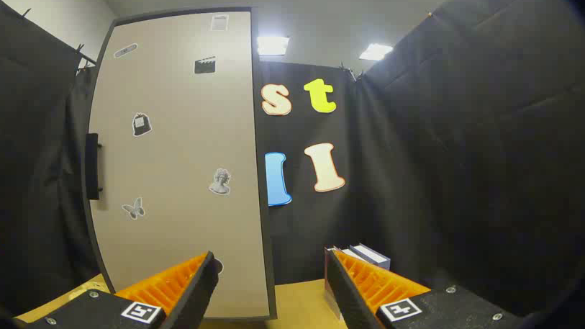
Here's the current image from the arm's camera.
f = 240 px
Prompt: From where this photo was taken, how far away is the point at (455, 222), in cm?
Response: 65.9 cm

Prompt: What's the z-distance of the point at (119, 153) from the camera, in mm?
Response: 361 mm

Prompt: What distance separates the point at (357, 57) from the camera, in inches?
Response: 110.4 in

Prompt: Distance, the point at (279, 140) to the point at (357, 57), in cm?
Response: 237.9 cm

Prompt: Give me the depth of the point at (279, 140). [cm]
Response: 126.1 cm

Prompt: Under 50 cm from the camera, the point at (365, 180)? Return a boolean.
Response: false

